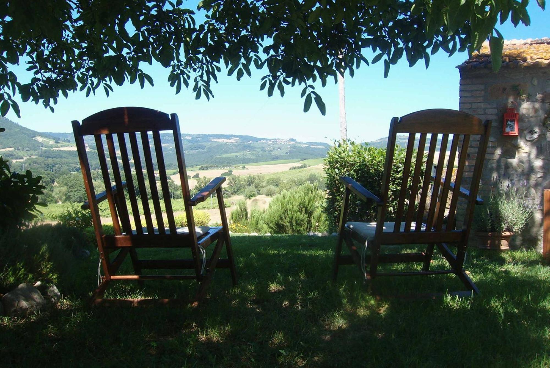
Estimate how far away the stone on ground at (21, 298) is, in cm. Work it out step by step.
Edges: (4, 313), (39, 291)
Actual size ≈ 23.4 cm
Apparent size = √((39 − 4)² + (313 − 291)²) = 41 px
Focal length ≈ 410 px
Distance = focal length × actual size / apparent size = 410 × 23.4 / 41 = 234.0 cm
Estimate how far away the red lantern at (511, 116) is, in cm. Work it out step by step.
Edges: (511, 101), (510, 136)
Actual size ≈ 39.3 cm
Apparent size = √((511 − 510)² + (136 − 101)²) = 35 px
Distance = focal length × actual size / apparent size = 410 × 39.3 / 35 = 460.4 cm
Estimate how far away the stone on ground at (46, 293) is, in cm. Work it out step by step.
Edges: (37, 281), (57, 303)
Actual size ≈ 18.7 cm
Apparent size = √((57 − 37)² + (303 − 281)²) = 30 px
Distance = focal length × actual size / apparent size = 410 × 18.7 / 30 = 255.6 cm
